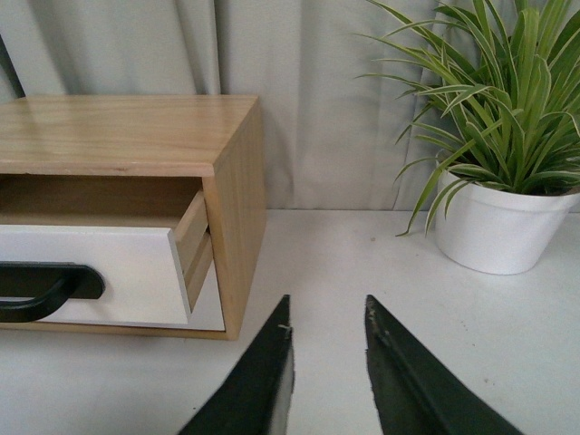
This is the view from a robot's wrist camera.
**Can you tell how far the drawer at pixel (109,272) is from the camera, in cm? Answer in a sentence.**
Along the camera's viewing axis, the drawer at pixel (109,272) is 23.8 cm out.

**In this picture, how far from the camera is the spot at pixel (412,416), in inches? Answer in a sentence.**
The depth of the spot at pixel (412,416) is 2.6 in.

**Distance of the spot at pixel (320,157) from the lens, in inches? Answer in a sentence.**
The distance between the lens and the spot at pixel (320,157) is 23.0 in.

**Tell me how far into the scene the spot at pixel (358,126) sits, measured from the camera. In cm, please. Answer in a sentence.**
The camera is separated from the spot at pixel (358,126) by 55.3 cm.

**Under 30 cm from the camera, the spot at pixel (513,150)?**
No.

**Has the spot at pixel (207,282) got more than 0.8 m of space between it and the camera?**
No.

